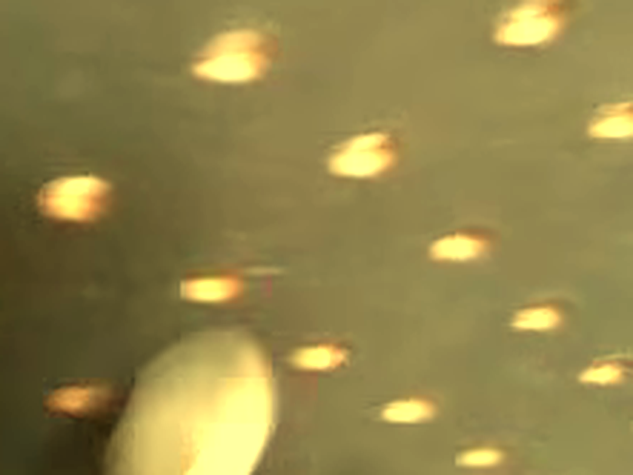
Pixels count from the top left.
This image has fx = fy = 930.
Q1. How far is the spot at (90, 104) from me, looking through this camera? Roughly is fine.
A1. 7 centimetres

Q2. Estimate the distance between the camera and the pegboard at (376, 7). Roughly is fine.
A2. 8 centimetres

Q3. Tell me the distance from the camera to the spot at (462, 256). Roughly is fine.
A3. 10 centimetres

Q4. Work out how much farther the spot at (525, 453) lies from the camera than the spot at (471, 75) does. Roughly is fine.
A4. 4 centimetres

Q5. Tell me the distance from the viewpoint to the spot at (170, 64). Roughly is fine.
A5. 8 centimetres

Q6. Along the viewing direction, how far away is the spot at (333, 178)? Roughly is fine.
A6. 9 centimetres

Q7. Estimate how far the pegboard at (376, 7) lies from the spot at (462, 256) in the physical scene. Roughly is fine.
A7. 3 centimetres

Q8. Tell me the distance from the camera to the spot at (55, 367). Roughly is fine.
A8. 9 centimetres

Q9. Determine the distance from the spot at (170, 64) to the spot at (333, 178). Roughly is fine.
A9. 2 centimetres

